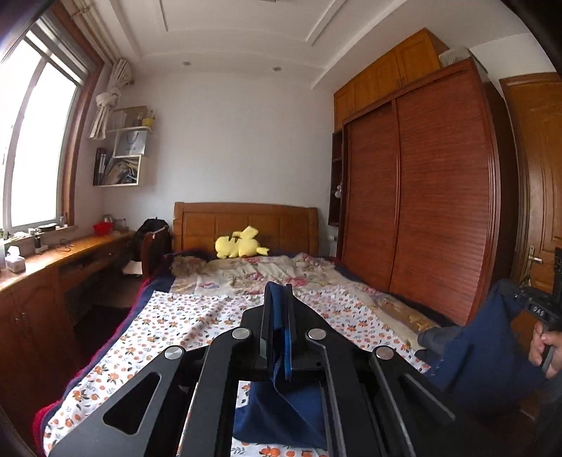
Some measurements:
At what distance from the camera does the point at (441, 228) appear? A rough figure will do.
Roughly 92 cm

What's the 3D distance the point at (232, 127) to the point at (226, 181)? A rough figure will do.
Roughly 61 cm

Given 39 cm, is the point at (417, 354) nearer the camera than that?
Nope

From the camera's point of view, which is nearer: the point at (425, 306) or the point at (305, 143)?
The point at (425, 306)

What depth does the camera see the point at (400, 344) at? A rough figure will do.
Roughly 72 cm

